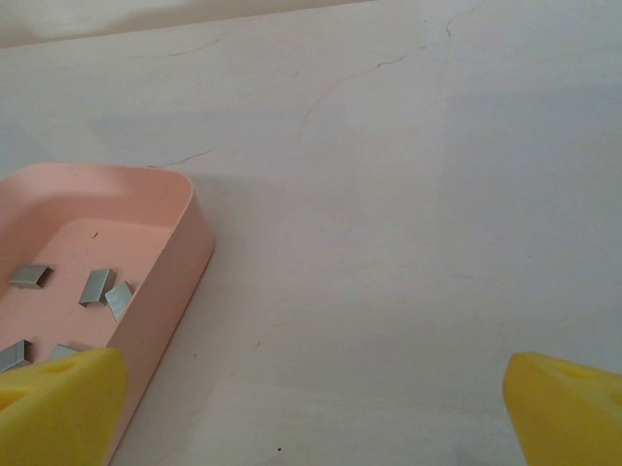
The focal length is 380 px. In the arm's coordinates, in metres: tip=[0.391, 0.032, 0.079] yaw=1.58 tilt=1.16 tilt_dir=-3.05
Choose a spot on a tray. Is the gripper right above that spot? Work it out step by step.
Tray: pixel (185, 272)
Where the gripper would land: (344, 429)
Offset right in the image ≈ -0.069 m
Offset up in the image ≈ 0.066 m
Image right, in the arm's axes = (cos(yaw), sin(yaw)) = (cos(1.58), sin(1.58)) = (-0.009, 1.000)
Image up, in the arm's axes = (-sin(yaw), cos(yaw)) = (-1.000, -0.009)
Move = offset right × image right + offset up × image up = -0.069 × (-0.009, 1.000) + 0.066 × (-1.000, -0.009) = (-0.065, -0.070) m
Goal = tip + move = (0.391, 0.032) + (-0.065, -0.070) = (0.326, -0.038) m
Length of the move = √((-0.065)² + (-0.070)²) = 0.096 m
Lined up (within 0.02 m)? 0.096 ≥ 0.02, so no
